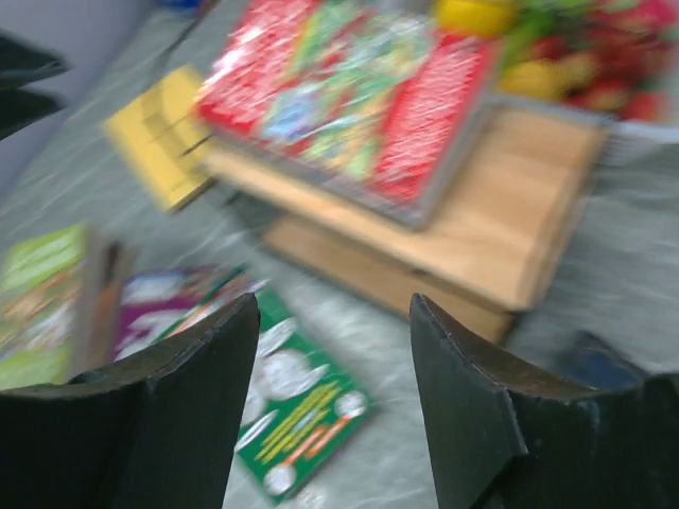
Q: Give the straight-line distance between the purple book at pixel (156, 299) and the tool tip. Measure in cm.
A: 38.5 cm
